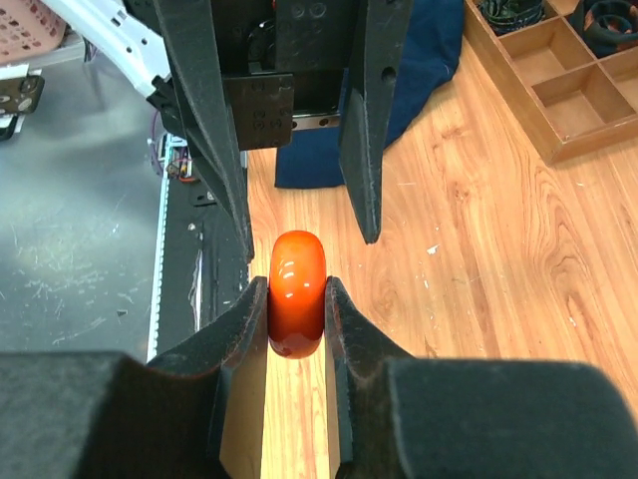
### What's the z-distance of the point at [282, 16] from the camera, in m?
about 0.173 metres

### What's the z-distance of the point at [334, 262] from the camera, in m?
about 0.473 metres

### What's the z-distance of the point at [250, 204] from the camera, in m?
about 0.525 metres

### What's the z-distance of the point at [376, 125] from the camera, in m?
about 0.189 metres

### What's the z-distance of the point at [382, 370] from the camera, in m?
about 0.039 metres

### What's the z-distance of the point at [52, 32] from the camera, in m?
about 0.706 metres

